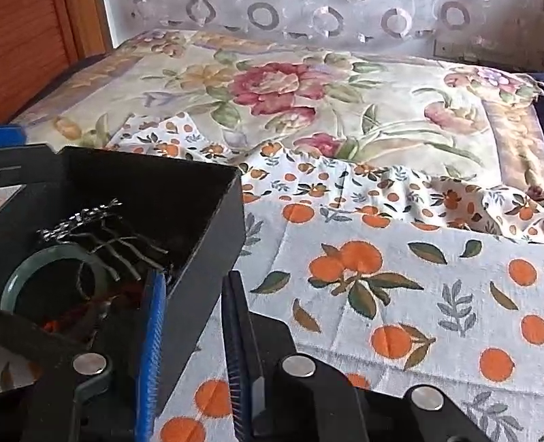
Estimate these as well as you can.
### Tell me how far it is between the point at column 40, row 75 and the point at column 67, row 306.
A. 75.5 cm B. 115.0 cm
B.

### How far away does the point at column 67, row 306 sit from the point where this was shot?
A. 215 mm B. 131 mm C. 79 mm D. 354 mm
A.

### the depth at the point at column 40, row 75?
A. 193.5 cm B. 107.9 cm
B.

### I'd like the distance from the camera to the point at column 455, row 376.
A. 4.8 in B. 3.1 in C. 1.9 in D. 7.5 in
D.

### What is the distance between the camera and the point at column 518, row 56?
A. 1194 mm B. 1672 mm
B.

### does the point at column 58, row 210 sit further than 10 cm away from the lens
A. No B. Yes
B.

